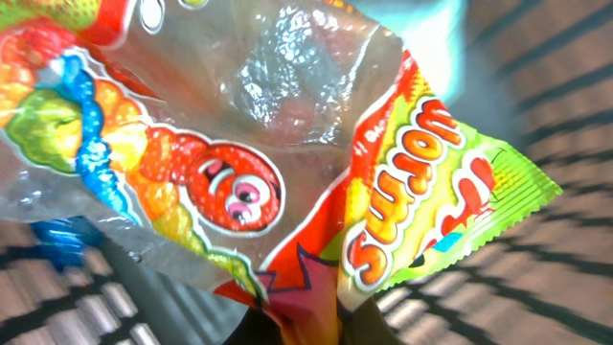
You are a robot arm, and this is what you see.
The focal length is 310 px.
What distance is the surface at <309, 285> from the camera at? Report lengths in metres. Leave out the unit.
0.07
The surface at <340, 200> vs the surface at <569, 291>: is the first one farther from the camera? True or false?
False.
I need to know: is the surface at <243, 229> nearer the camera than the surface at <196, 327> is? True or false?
True.
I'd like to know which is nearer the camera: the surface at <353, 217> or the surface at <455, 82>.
surface at <353, 217>
